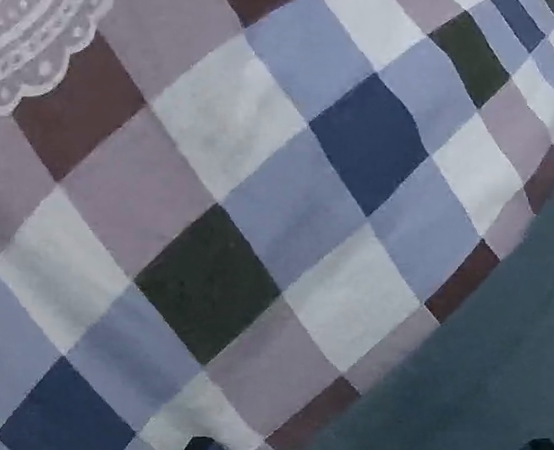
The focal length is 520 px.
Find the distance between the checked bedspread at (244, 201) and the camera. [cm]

10.6 cm.

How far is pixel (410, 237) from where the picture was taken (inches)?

4.6 in.

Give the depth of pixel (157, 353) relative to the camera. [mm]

102 mm.

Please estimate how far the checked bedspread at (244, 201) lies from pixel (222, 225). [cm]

0.6 cm.

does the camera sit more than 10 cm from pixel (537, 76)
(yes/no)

Yes.

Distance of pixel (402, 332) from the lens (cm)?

11.3 cm.

